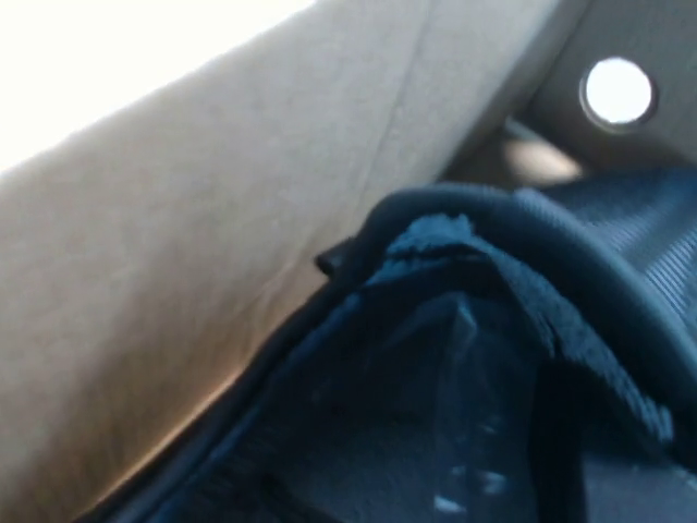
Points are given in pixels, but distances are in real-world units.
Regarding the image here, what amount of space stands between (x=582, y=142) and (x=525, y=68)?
3.8cm

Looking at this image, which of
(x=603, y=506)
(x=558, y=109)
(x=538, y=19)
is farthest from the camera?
(x=558, y=109)

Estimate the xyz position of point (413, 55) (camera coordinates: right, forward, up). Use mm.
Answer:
(17, 162, 54)

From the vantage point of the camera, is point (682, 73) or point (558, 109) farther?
point (558, 109)

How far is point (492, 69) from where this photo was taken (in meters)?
0.218

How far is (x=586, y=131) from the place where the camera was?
25.5 centimetres

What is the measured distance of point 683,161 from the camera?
23.6 centimetres

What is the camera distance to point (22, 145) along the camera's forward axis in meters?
0.086

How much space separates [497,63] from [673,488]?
6.91 inches

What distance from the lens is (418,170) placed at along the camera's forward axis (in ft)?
0.743

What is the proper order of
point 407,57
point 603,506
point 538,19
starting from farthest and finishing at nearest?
1. point 538,19
2. point 407,57
3. point 603,506

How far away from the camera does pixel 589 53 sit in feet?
0.777

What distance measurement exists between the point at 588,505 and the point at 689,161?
0.205m

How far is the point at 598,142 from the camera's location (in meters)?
0.254

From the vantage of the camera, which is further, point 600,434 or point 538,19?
point 538,19

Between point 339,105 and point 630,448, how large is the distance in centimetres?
9.7

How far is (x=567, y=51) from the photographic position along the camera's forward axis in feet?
0.794

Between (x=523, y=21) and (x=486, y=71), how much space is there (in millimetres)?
18

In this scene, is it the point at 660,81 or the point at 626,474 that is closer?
the point at 626,474

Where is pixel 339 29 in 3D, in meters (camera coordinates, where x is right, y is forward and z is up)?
(-0.001, 0.127, 0.047)

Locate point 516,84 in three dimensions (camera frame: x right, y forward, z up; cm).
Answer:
(6.5, 25.2, 7.3)

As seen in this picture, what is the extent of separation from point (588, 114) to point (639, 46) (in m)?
0.032

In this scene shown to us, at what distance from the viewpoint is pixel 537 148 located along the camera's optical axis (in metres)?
0.269
